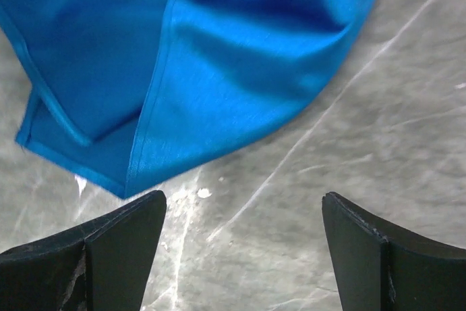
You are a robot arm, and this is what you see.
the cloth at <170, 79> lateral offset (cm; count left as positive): +4.6
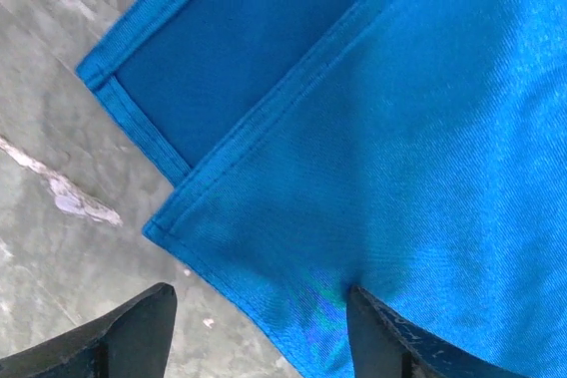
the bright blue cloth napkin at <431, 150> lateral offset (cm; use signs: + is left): -5.1
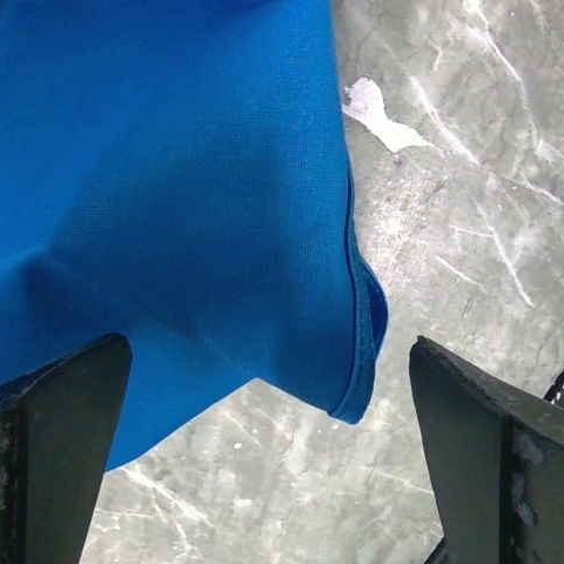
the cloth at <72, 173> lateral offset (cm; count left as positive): +5.8
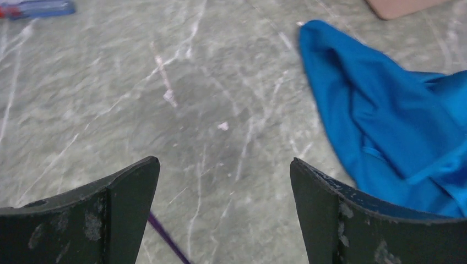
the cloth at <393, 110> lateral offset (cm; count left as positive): -20.3
